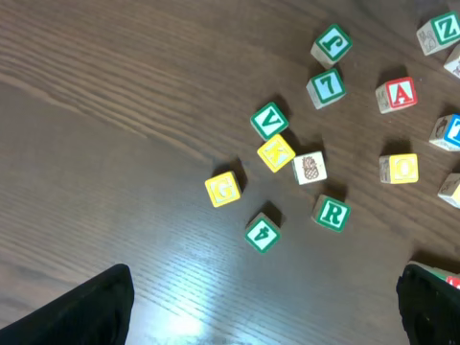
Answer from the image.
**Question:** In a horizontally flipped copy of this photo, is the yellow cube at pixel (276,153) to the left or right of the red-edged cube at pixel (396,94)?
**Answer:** Right

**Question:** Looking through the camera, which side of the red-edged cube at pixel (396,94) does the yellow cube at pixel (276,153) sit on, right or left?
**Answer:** Left

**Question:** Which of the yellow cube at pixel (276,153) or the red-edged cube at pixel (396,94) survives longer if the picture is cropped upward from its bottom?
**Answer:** The red-edged cube

